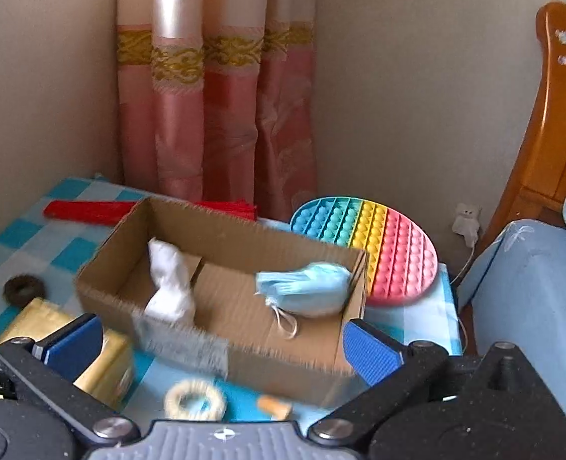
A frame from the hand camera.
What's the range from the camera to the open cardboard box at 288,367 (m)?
0.253 m

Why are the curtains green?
The curtains aren't green; they are pink with gold bands.

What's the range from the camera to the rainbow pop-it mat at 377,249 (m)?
0.455 m

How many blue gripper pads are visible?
Two blue pads.

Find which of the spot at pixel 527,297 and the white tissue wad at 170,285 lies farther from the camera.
the spot at pixel 527,297

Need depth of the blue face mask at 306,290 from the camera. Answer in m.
0.326 m

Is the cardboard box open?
Yes, it's open.

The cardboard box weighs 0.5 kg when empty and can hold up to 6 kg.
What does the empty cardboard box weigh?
The empty cardboard box weighs 0.5 kg.

